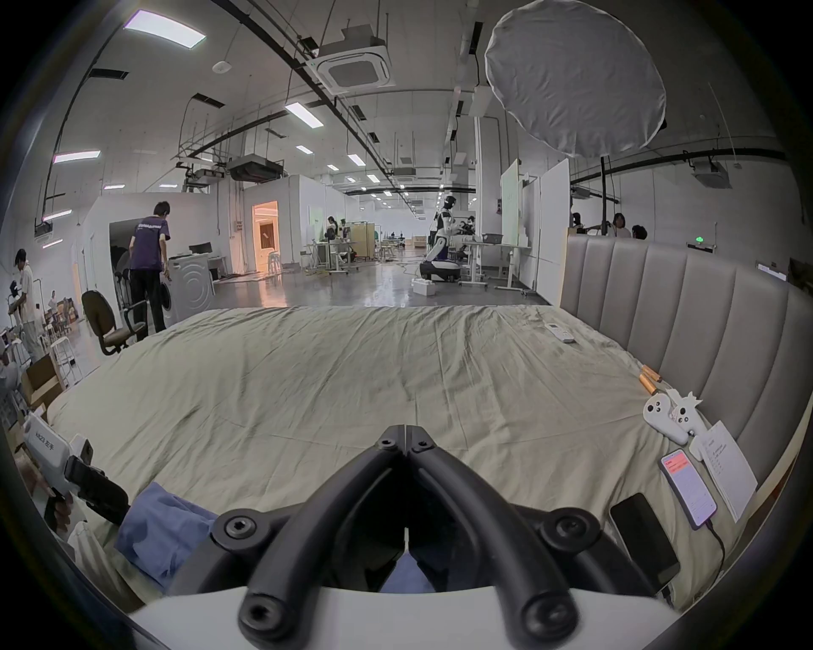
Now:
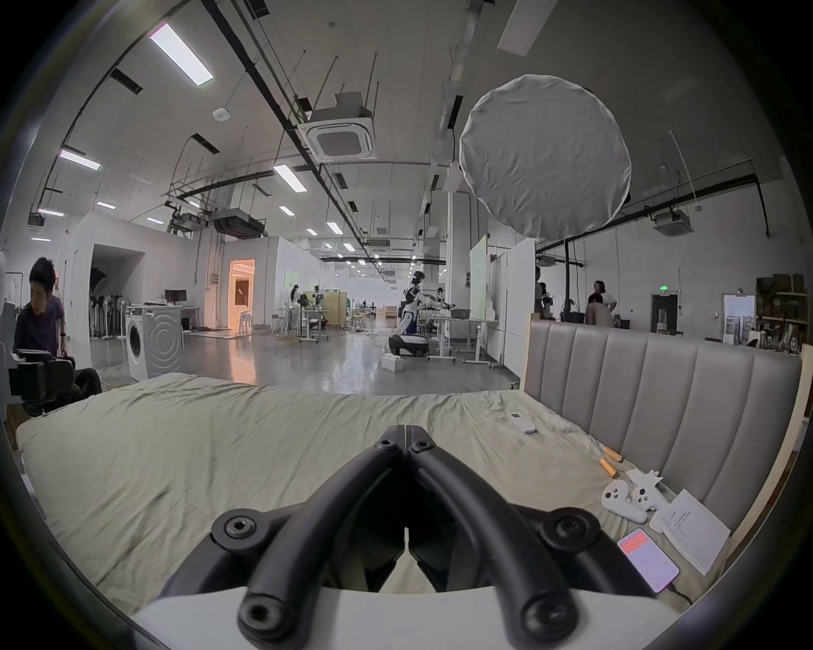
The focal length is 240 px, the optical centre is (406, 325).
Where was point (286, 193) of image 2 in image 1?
[302, 132]
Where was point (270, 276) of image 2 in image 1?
[295, 216]
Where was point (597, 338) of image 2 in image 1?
[636, 252]
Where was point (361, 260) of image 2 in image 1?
[386, 192]
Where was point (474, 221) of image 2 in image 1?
[504, 147]
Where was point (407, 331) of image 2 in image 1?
[438, 257]
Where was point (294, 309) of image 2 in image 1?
[321, 244]
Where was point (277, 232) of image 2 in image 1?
[297, 171]
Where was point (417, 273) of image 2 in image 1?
[448, 198]
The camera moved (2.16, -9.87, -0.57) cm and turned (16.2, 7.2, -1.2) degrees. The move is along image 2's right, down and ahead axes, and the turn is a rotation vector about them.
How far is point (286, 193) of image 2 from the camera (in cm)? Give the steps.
In image 1: (302, 132)
Lens distortion: too large to triangulate
Estimated depth ≈ 613.0 cm
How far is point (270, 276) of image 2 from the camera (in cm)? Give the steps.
In image 1: (295, 216)
Lens distortion: too large to triangulate
Estimated depth ≈ 636.5 cm
